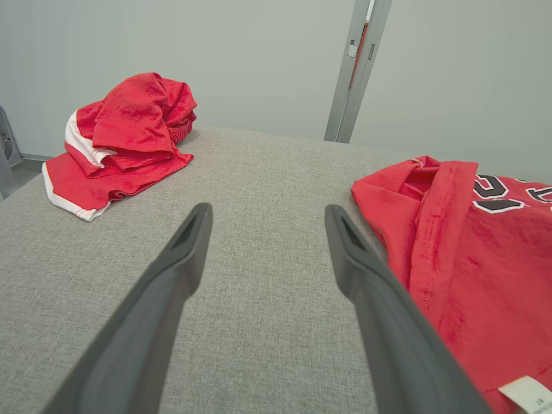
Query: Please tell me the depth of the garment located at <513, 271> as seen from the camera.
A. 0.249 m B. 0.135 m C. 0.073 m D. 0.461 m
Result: A
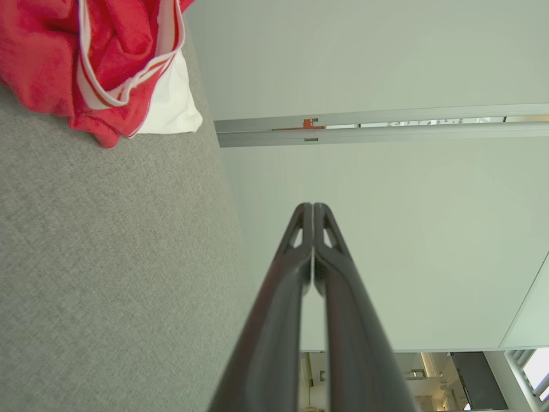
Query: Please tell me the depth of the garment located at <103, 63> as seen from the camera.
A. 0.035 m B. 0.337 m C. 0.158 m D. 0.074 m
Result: C
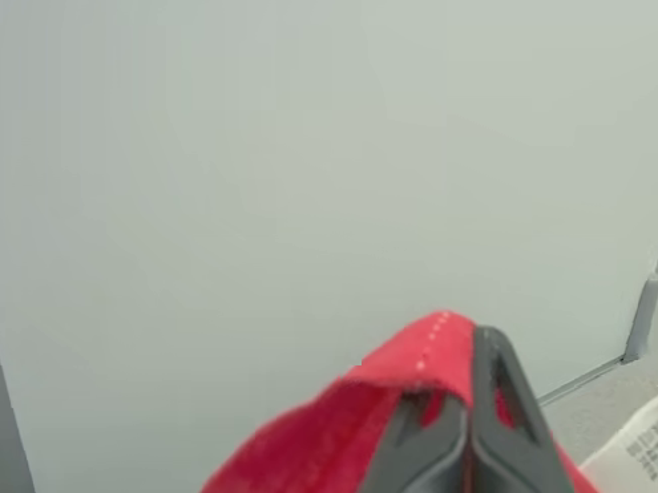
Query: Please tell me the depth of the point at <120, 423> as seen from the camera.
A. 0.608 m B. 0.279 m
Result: A
